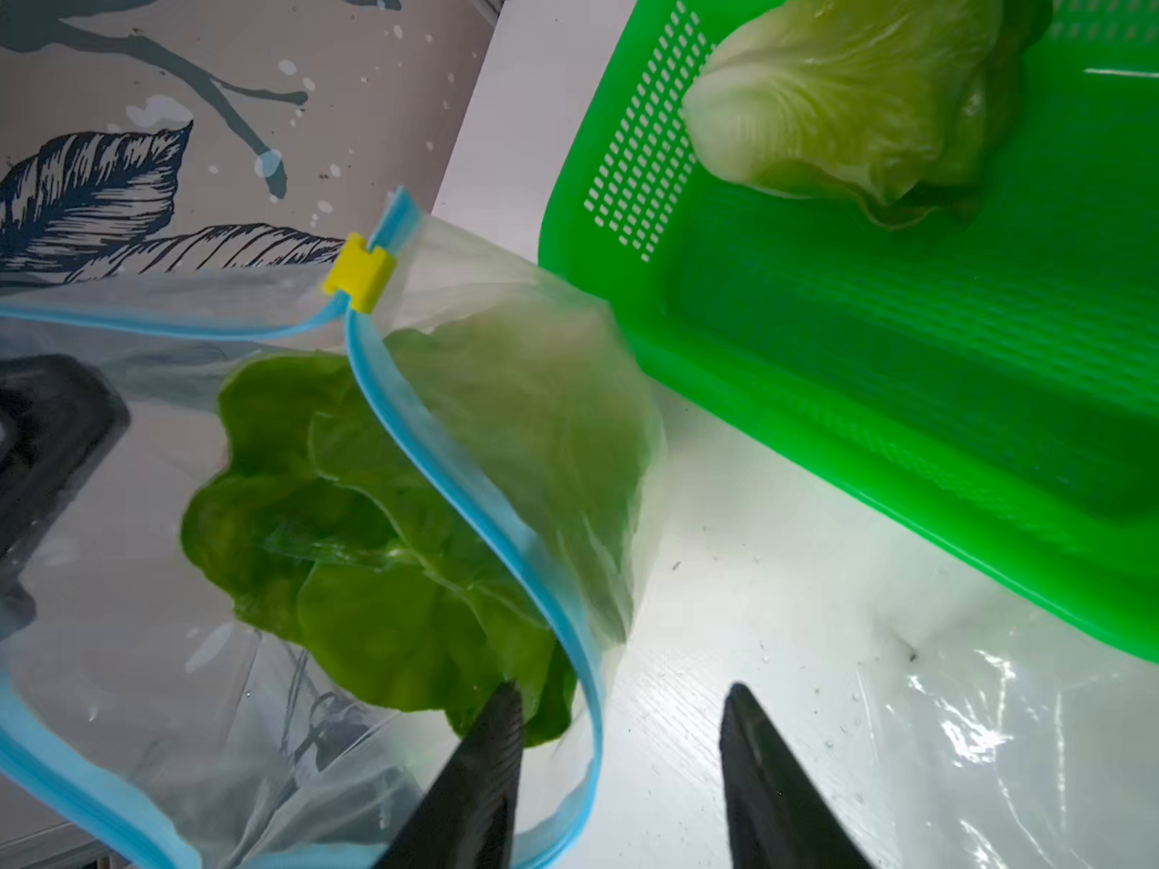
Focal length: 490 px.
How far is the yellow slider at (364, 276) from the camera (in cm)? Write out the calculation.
Actual span ≈ 1.1 cm
Endpoints: (336, 261), (384, 287)
Apparent span = √((384 - 336)² + (287 - 261)²) = 55 px
Distance = focal length × actual span / apparent span = 490 × 1.1 / 55 = 9.8 cm
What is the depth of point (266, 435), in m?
0.128
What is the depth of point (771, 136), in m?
0.266
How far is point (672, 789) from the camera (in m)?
0.315
